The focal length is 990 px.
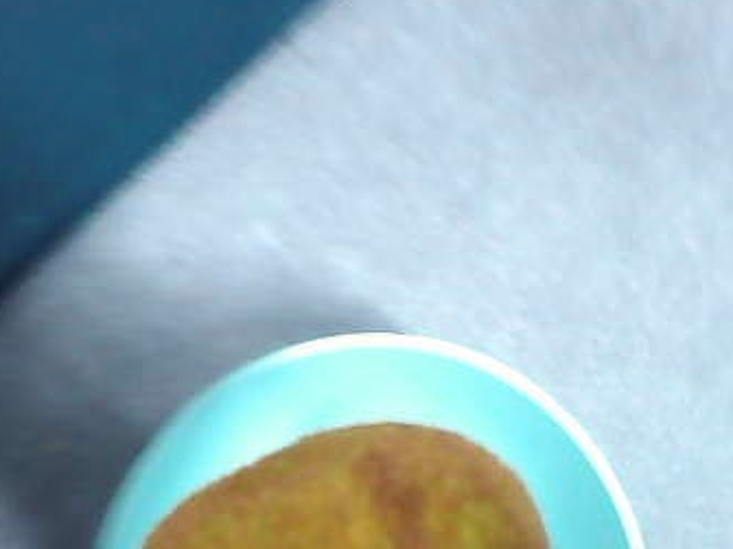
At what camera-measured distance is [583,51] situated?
1.093 ft

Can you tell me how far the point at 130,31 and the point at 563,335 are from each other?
0.15 meters

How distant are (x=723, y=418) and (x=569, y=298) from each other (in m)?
0.06

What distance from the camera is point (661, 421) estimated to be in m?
0.29

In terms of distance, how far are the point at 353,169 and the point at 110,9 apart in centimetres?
8.3

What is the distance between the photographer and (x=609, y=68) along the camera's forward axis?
0.33 metres

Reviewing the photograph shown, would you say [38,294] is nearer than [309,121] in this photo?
Yes

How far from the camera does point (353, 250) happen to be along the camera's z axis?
29.0 centimetres

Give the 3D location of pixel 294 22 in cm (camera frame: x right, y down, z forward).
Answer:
(-2.2, -7.5, 30.7)

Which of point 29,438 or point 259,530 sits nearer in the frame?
point 259,530

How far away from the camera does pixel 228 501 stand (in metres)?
0.11

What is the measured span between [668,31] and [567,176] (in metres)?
0.07

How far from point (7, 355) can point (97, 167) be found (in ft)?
0.19

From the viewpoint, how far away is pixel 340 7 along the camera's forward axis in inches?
12.50

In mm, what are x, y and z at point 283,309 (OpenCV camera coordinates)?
(-23, 10, 278)

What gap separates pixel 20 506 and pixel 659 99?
233 millimetres

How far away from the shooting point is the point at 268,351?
0.896ft

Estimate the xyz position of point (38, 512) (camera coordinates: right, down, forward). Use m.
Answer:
(-0.082, 0.060, 0.245)

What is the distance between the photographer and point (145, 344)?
26.6cm

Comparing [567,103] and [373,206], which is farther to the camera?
[567,103]

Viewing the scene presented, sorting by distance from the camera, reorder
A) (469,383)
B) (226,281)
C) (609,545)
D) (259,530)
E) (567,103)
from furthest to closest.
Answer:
(567,103), (226,281), (469,383), (609,545), (259,530)

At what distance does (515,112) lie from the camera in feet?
1.05

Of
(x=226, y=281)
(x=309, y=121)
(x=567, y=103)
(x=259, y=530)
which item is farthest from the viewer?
(x=567, y=103)
